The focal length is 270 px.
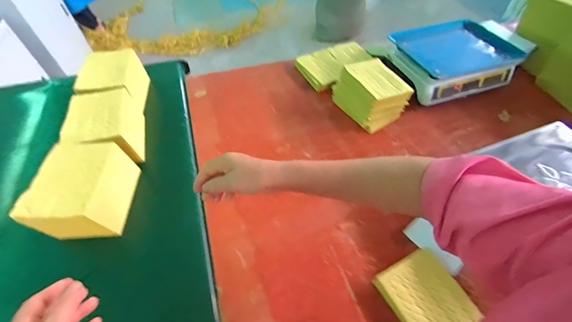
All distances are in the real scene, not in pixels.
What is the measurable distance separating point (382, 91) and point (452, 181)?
0.420 meters

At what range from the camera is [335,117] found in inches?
29.80

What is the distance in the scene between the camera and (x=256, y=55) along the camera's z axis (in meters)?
2.185

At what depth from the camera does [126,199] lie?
22.27 inches

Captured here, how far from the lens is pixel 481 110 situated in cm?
80.0

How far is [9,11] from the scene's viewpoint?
1.396 meters

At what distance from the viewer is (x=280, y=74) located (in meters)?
0.855

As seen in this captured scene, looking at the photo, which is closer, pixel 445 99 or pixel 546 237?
pixel 546 237

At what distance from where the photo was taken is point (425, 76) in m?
0.729

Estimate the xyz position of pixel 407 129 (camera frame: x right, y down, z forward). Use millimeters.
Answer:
(321, -84, 707)

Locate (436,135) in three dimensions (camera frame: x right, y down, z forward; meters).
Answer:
(0.401, -0.067, 0.713)

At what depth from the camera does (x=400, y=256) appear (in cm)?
52.3

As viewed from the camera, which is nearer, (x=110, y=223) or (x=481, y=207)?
(x=481, y=207)

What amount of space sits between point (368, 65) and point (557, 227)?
62.8cm

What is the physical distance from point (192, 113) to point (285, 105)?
0.263 meters

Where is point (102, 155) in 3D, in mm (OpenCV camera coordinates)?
(-353, -10, 515)

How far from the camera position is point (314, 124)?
2.428 feet

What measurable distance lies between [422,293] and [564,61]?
0.793 metres

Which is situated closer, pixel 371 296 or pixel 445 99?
pixel 371 296

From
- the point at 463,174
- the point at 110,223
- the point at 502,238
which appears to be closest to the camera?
the point at 502,238

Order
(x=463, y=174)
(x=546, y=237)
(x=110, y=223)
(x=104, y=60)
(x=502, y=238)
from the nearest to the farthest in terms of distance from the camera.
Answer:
(x=546, y=237) < (x=502, y=238) < (x=463, y=174) < (x=110, y=223) < (x=104, y=60)

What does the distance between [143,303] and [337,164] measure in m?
0.439

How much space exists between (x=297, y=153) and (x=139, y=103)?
43.8cm
